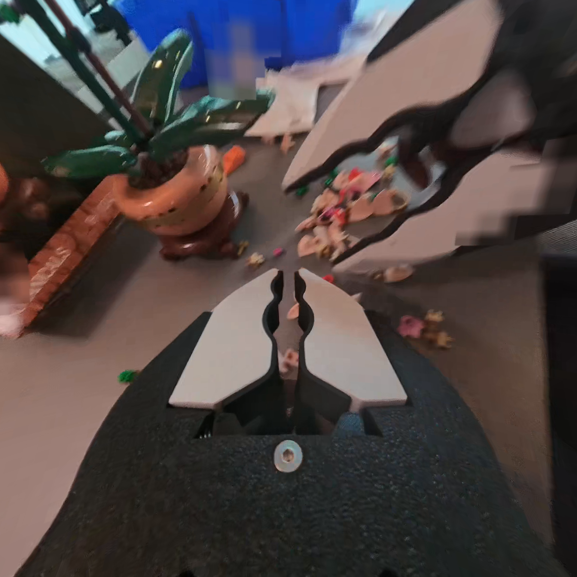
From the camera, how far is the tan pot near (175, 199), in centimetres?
15 centimetres

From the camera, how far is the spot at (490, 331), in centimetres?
14 centimetres

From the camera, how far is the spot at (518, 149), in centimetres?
9 centimetres

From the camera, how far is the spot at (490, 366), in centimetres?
13 centimetres

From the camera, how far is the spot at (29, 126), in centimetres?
18 centimetres

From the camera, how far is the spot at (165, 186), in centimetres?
16 centimetres

